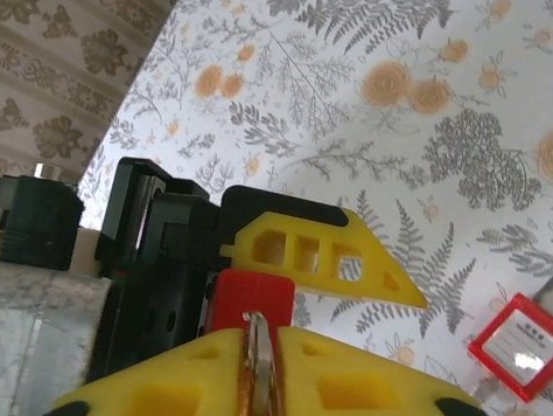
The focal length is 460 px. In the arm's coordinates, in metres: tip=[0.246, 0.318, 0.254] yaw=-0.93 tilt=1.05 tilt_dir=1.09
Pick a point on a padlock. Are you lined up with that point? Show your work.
Padlock: at (525, 346)
Spot straight below the gripper: (498, 377)
Error right in the image ≈ 0.018 m
Error up in the image ≈ 0.015 m
Image right, in the arm's axes = (cos(yaw), sin(yaw)) = (cos(-0.93), sin(-0.93)) = (0.598, -0.802)
Image up, in the arm's axes = (-sin(yaw), cos(yaw)) = (0.802, 0.598)
Move = error right · image right + error up · image up = 0.018 · (0.598, -0.802) + 0.015 · (0.802, 0.598) = (0.023, -0.005) m
Target = tip + move = (0.246, 0.318) + (0.023, -0.005) = (0.269, 0.313) m
Length of the move = √(0.023² + (-0.005)²) = 0.024 m
Lined up (within 0.02 m)? 0.024 ≥ 0.02, so no
